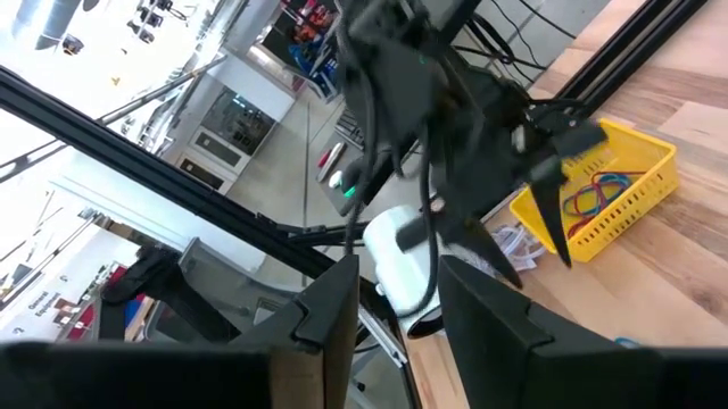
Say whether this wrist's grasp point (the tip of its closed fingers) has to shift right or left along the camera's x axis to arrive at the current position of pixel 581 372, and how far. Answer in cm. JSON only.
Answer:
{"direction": "right", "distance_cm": 1.7}

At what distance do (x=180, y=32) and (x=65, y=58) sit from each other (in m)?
1.395

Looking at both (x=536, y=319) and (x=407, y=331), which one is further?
(x=407, y=331)

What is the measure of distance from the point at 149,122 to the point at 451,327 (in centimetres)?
519.6

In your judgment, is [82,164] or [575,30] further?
[82,164]

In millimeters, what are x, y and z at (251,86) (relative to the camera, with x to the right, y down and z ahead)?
(-1496, -1590, 4923)

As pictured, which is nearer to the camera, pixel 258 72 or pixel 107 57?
pixel 107 57

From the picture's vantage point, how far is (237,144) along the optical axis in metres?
5.040

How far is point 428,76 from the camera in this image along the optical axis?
8.98 inches

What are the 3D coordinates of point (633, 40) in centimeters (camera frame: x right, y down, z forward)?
(39.3, -24.2, 53.4)

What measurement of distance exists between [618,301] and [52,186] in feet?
14.679

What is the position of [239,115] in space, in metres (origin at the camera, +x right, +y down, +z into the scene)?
(-1.677, -1.220, 4.967)

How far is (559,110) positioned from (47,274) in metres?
5.596

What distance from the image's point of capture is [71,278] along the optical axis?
4.424 meters

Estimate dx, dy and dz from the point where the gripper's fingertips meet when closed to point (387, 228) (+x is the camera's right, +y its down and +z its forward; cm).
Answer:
(2.0, 1.2, 38.3)

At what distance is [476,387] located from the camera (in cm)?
7.9

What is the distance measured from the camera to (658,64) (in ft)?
1.608

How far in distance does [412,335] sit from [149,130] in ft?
16.252

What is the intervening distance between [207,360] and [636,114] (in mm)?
589

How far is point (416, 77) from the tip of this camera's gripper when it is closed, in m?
0.158

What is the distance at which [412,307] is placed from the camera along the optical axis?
0.432 m

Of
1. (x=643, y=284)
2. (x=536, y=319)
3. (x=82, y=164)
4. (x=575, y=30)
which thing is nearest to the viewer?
(x=536, y=319)

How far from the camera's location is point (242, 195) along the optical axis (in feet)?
16.636

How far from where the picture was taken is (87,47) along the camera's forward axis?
3.312 meters

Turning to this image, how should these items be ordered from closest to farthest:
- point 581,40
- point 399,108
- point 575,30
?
point 399,108 < point 581,40 < point 575,30

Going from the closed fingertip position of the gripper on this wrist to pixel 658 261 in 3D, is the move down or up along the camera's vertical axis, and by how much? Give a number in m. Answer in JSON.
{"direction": "down", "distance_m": 0.037}

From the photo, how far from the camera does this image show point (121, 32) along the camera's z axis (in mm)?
3626
